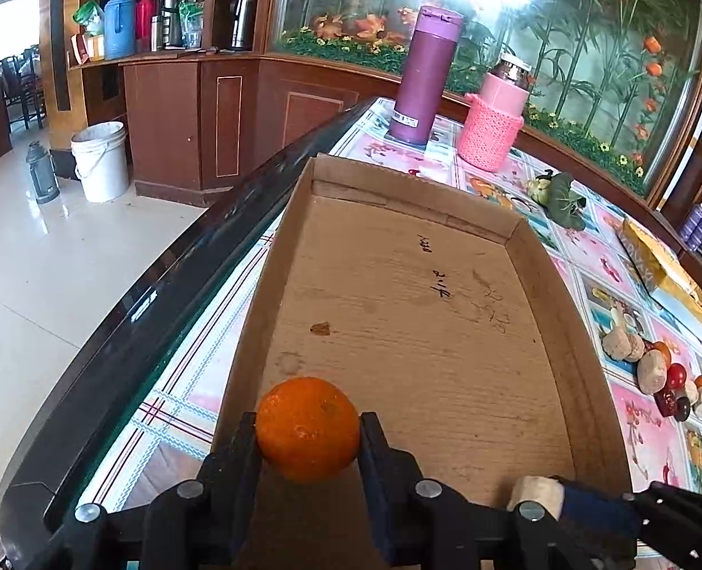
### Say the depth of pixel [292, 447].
9 cm or so.

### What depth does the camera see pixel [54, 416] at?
The depth is 11 cm.

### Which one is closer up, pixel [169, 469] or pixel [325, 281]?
Pixel [169, 469] is closest.

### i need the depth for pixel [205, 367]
I'd estimate 16 cm.

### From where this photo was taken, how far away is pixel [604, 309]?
30 cm, roughly.

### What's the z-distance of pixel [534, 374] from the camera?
Maybe 21 cm.

